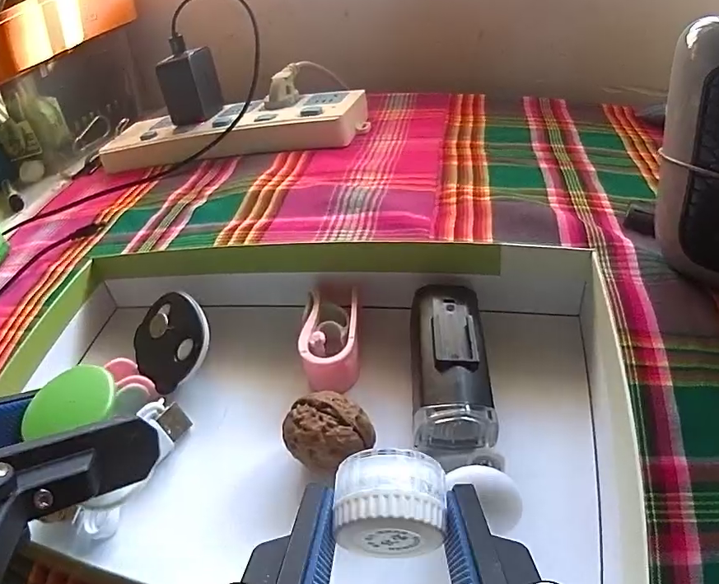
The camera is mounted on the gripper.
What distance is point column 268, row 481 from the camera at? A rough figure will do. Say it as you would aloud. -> sixteen centimetres
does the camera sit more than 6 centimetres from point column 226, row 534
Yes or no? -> yes
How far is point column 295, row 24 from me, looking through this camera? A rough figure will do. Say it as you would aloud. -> fifty-two centimetres
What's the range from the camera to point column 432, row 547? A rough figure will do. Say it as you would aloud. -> eleven centimetres
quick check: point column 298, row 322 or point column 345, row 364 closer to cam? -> point column 345, row 364
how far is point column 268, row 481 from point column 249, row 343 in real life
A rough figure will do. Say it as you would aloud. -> seven centimetres
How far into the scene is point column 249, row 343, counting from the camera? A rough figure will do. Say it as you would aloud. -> twenty-two centimetres
